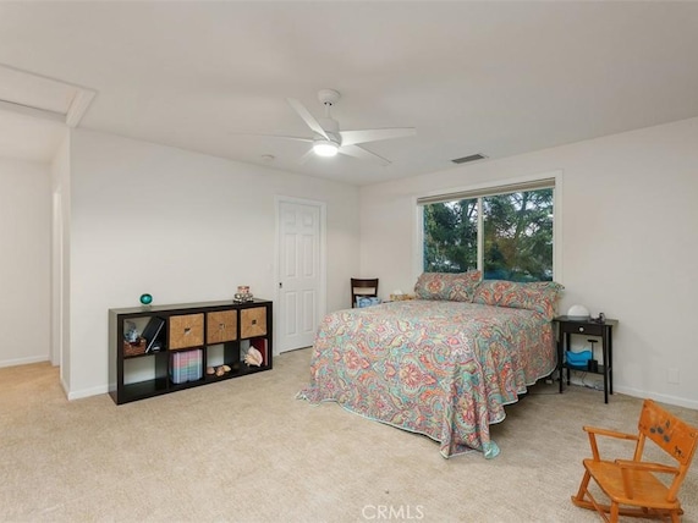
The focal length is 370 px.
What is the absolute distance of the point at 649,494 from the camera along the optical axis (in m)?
1.65

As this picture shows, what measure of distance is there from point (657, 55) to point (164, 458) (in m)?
3.93

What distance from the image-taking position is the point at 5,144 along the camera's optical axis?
396 centimetres

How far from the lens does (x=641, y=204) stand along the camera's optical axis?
338 cm

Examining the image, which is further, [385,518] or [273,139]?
[273,139]

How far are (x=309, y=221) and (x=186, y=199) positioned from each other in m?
1.76

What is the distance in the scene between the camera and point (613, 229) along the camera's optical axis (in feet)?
11.7

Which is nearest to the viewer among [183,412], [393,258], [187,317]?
[183,412]

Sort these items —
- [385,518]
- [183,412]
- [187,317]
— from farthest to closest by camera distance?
1. [187,317]
2. [183,412]
3. [385,518]

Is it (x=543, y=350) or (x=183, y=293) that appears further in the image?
(x=183, y=293)

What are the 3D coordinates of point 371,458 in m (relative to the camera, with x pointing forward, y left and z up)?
(2.36, -0.14, -1.26)

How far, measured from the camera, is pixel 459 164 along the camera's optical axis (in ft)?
15.3

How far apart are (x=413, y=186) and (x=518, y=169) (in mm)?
1526

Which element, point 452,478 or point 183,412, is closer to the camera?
point 452,478

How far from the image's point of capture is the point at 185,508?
6.25 feet

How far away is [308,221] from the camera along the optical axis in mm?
5410

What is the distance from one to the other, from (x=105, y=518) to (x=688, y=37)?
13.0 feet

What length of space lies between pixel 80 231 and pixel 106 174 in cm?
61

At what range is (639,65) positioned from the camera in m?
2.30

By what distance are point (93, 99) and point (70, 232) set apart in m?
1.29

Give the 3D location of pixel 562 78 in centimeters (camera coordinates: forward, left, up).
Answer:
(248, -146, 124)

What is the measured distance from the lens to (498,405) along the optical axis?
8.17 ft

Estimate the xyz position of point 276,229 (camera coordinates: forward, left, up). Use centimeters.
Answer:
(501, 96, 43)
